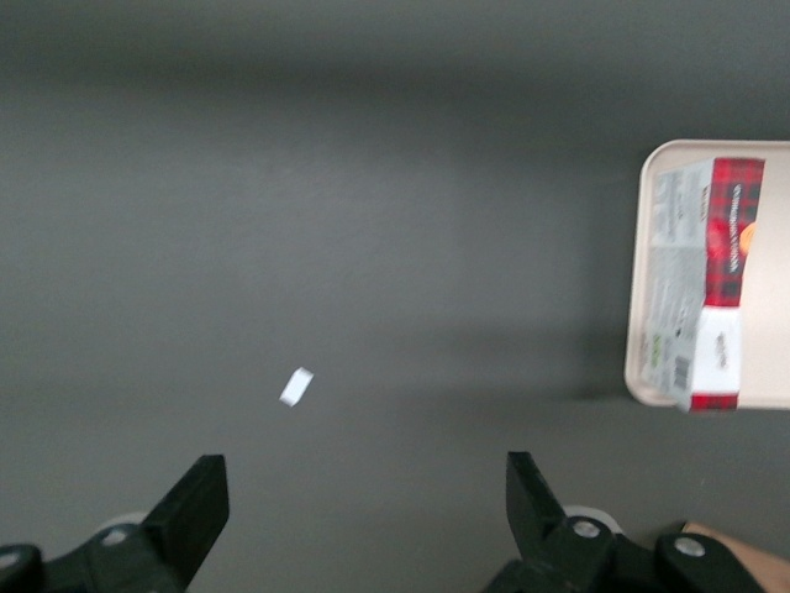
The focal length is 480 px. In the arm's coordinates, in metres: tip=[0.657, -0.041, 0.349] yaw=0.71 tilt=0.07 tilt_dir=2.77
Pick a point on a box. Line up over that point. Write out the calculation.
Box: pixel (717, 271)
Where the gripper would land: (396, 320)
Offset right in the picture ≈ 0.263 m
Offset up in the picture ≈ 0.052 m
Picture right, in the arm's axes = (cos(yaw), sin(yaw)) = (cos(0.71), sin(0.71)) = (0.758, 0.652)
Picture up, in the arm's axes = (-sin(yaw), cos(yaw)) = (-0.652, 0.758)
Move = offset right × picture right + offset up × picture up = 0.263 × (0.758, 0.652) + 0.052 × (-0.652, 0.758) = (0.165, 0.211) m
Goal = tip + move = (0.657, -0.041) + (0.165, 0.211) = (0.822, 0.170) m
Length of the move = √(0.165² + 0.211²) = 0.268 m
Lined up already (within 0.02 m)? 0.268 ≥ 0.02, so no
